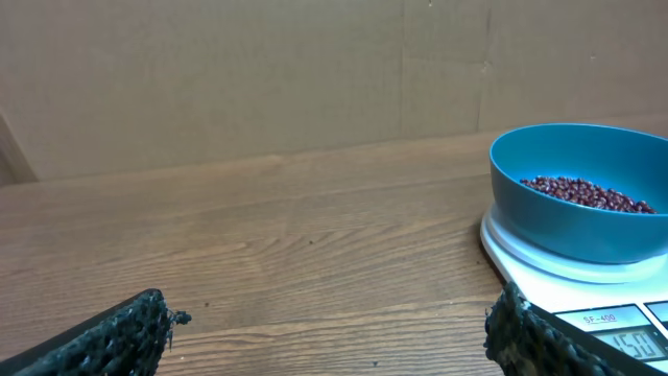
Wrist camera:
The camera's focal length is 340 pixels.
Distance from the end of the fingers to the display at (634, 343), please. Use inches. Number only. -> 10.3
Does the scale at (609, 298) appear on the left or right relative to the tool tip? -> right
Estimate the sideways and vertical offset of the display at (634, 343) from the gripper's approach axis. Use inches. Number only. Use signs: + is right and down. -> 8.2, 5.0
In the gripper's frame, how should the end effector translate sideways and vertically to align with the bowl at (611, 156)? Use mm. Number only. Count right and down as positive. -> 279, 47
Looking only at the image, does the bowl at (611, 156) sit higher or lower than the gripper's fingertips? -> higher
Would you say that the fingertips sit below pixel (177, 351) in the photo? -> no
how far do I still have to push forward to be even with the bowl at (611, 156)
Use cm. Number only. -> 25.0
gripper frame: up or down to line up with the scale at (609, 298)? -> down
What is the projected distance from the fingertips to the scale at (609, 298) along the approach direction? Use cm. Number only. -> 12.7
